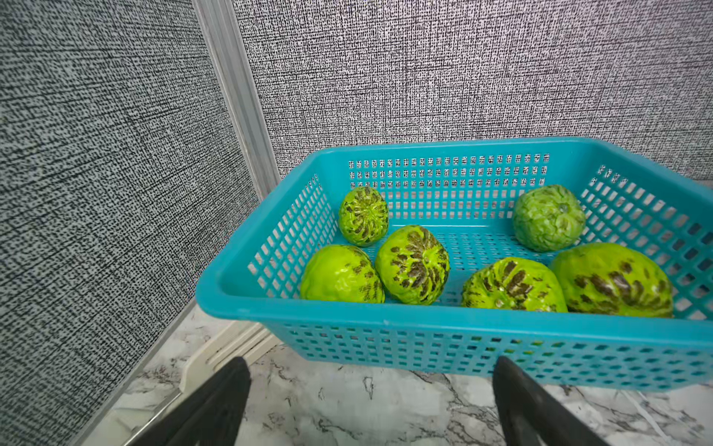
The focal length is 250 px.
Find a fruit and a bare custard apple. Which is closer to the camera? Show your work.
Fruit: pixel (412, 264), depth: about 21.2 cm
Bare custard apple: pixel (365, 209), depth: about 29.2 cm
Depths: 21.2 < 29.2
Closer: fruit
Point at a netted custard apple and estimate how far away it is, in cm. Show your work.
Pixel: (340, 277)
Opposite edges: (304, 270), (377, 275)
Size in the image = sqrt((377 - 304)^2 + (275 - 270)^2) = 73 px
True size: about 6.1 cm
Depth = focal length * true size / size in the image = 250 * 6.1 / 73 = 20.9 cm
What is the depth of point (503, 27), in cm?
36.5
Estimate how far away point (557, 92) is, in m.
0.398
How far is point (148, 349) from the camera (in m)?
0.296
